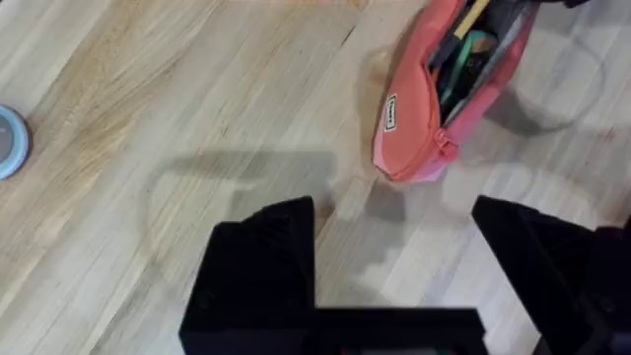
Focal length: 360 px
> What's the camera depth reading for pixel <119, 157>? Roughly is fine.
About 15 inches
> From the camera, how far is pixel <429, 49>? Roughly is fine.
About 13 inches
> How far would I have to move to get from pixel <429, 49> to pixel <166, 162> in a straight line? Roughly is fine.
About 11 inches
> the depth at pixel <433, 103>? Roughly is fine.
About 13 inches
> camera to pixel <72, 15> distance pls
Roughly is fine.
About 15 inches
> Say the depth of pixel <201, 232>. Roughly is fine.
About 15 inches
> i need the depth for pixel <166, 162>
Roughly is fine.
About 15 inches
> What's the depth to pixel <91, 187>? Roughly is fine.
About 15 inches
